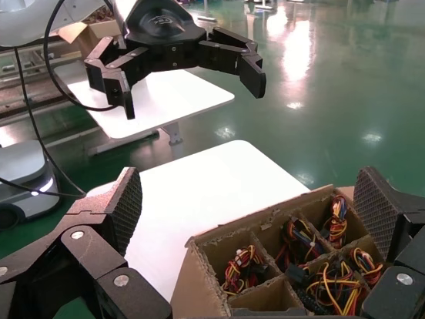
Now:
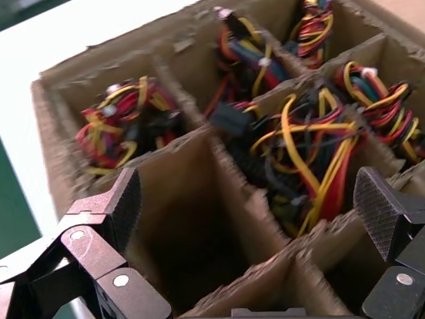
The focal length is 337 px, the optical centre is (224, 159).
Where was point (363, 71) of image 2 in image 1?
[363, 254]
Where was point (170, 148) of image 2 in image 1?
[265, 285]
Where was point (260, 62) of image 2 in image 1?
[310, 243]
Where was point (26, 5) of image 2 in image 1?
[100, 150]
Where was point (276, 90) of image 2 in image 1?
[318, 259]
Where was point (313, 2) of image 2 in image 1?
[337, 215]
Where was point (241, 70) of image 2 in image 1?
[298, 245]
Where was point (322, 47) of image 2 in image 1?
[341, 237]
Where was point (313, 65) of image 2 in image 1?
[337, 246]
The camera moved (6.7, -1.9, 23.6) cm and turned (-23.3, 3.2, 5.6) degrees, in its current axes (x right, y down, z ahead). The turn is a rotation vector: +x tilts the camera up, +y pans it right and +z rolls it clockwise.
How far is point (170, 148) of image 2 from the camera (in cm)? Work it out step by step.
Same point in image 1: (265, 285)
Lens distortion: small
Without the rotation = (265, 285) rotated by (23.3, -3.2, -5.6) degrees = (249, 139)
Parallax in x = 249 - 170 = 79 px
Pixels from centre = 249 - 224 = 25 px
Depth = (focal length · move right - pixels from centre · move ahead) / parallax = (337 · 6.7 - 25 · 23.6) / 79 = (2257.9 - 590) / 79 = 1667.9 / 79 = 21.1 cm
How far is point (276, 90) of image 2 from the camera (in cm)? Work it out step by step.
Same point in image 1: (318, 259)
Lens distortion: small
Without the rotation = (318, 259) rotated by (23.3, -3.2, -5.6) degrees = (298, 110)
Parallax in x = 298 - 276 = 22 px
Pixels from centre = 298 - 224 = 74 px
Depth = (focal length · move right - pixels from centre · move ahead) / parallax = (337 · 6.7 - 74 · 23.6) / 22 = (2257.9 - 1746.4) / 22 = 511.5 / 22 = 23.2 cm
